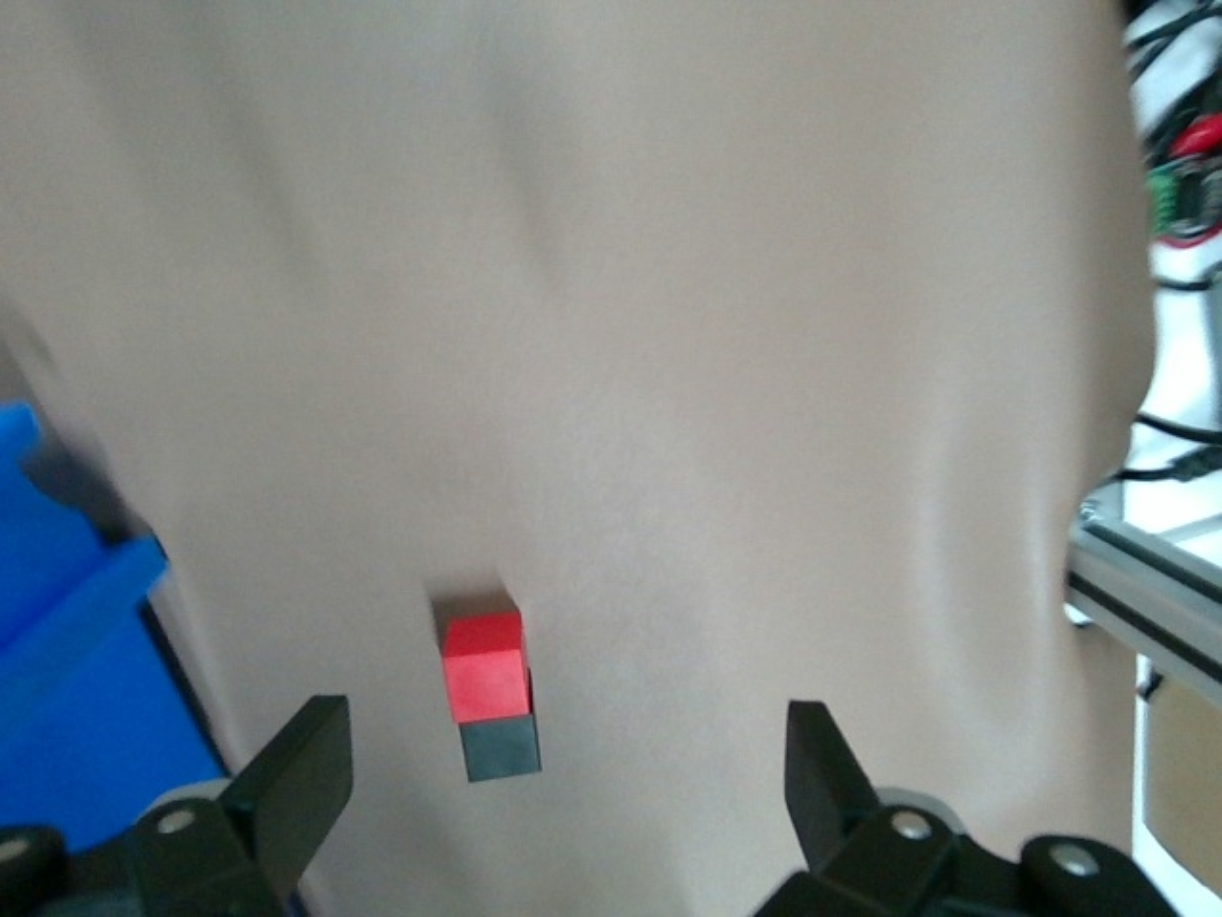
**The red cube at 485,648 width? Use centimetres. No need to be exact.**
4 centimetres

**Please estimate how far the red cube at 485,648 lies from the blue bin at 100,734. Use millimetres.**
187 millimetres

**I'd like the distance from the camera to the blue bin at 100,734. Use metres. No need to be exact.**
0.34 metres

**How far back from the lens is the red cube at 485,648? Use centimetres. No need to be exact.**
33 centimetres

